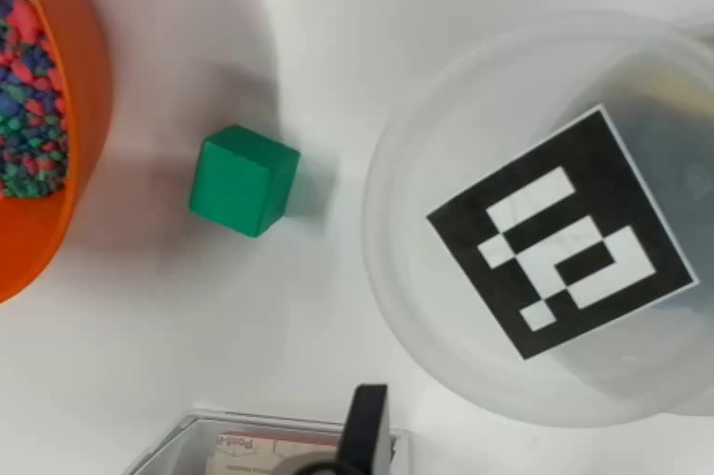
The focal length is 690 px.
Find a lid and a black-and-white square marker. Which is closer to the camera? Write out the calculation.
Lid: at (606, 66), depth ≈ 18.1 cm
Black-and-white square marker: at (556, 232), depth ≈ 20.2 cm
Depths: 18.1 < 20.2
Closer to the camera: lid
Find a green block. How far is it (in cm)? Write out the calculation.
Position in the image: (247, 166)
Edges: (224, 225), (260, 135)
Size in the image = √((260 - 224)² + (225 - 135)²) = 97 px
Physical size ≈ 3.8 cm
Depth = focal length · physical size / size in the image = 690 · 3.8 / 97 = 27.0 cm
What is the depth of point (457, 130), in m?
0.197
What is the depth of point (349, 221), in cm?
29.1
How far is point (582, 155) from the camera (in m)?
0.191
